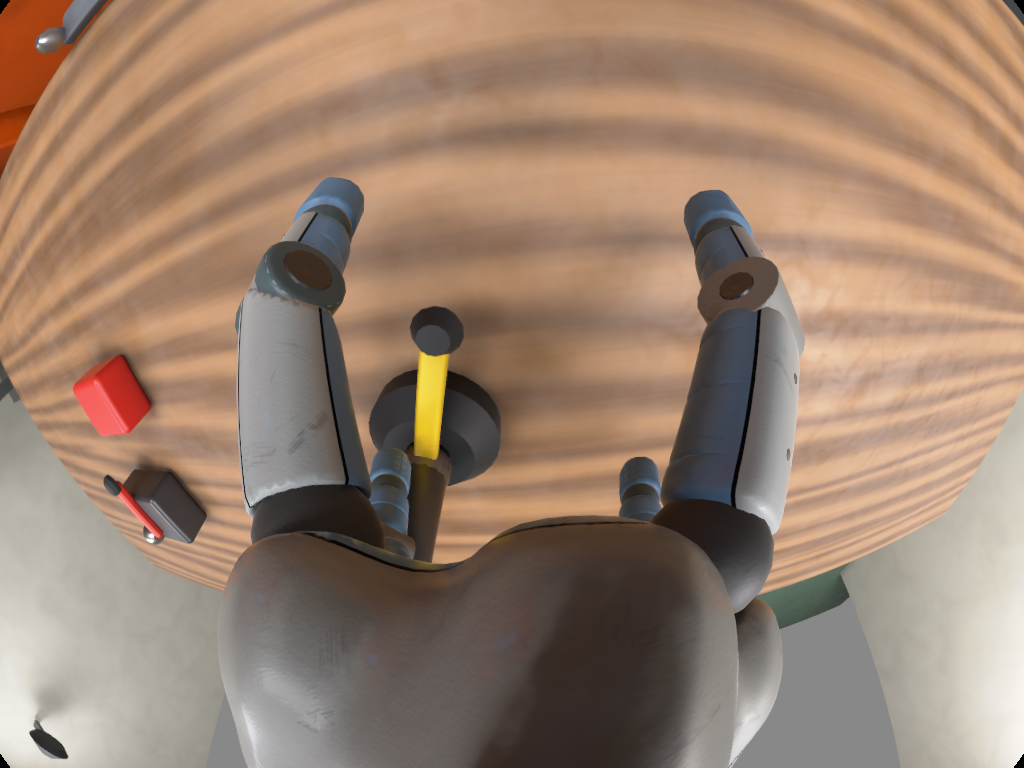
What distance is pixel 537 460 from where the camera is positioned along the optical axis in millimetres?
284

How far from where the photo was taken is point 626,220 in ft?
0.598

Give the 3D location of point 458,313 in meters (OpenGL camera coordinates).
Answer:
(-0.031, 0.041, -0.217)

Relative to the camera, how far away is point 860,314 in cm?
19.9

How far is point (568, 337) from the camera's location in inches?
8.82

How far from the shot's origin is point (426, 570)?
45 millimetres

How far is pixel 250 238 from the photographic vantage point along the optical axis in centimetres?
18.7

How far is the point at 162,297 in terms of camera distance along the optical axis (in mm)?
206

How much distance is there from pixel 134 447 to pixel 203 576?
447 millimetres

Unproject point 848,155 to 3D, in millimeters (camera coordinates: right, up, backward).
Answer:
(209, 142, -139)

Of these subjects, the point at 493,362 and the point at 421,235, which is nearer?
the point at 421,235

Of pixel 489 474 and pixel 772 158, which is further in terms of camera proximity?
pixel 489 474

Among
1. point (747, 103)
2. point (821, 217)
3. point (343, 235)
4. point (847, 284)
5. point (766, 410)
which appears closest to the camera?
point (766, 410)

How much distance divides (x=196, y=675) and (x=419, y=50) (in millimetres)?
4600

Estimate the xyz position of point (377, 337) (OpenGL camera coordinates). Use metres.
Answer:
(-0.084, 0.029, -0.227)

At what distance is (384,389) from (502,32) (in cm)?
22.0

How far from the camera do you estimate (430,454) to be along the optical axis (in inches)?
8.35

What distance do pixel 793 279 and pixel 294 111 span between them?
313mm

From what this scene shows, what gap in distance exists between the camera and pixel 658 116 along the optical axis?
0.487 ft

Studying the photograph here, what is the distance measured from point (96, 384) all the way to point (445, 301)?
0.349 metres

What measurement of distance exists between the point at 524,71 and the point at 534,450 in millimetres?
243

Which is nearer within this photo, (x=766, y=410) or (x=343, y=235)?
(x=766, y=410)

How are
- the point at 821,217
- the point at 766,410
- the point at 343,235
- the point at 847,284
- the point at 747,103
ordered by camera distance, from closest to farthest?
the point at 766,410 < the point at 343,235 < the point at 747,103 < the point at 821,217 < the point at 847,284
